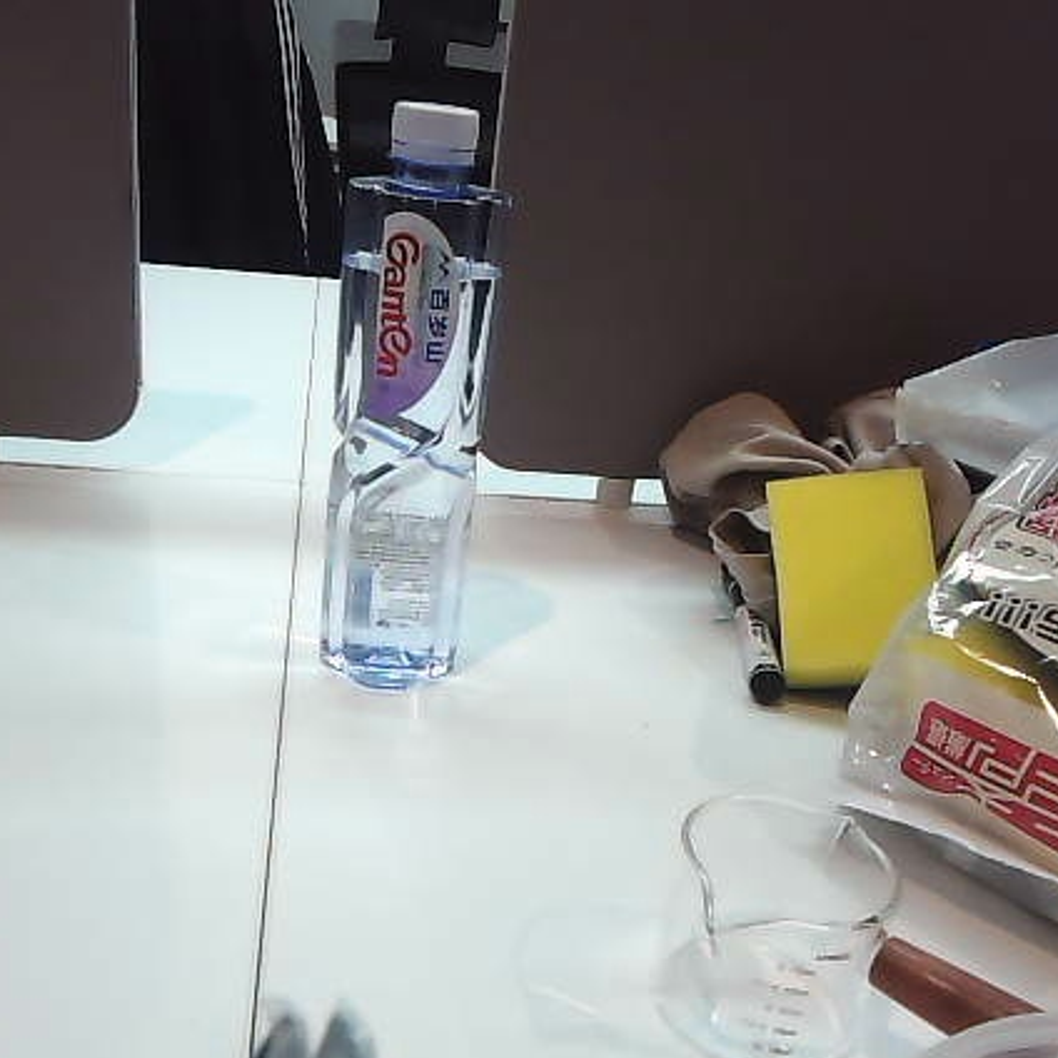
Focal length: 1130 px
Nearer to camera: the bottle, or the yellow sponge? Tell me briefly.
That would be the bottle.
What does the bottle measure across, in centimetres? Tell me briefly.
Best guess: 5.7 cm.
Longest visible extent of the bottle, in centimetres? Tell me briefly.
I'd guess 23.1 cm.
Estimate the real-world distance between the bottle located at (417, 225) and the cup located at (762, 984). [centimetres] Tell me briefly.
approx 27.7 cm
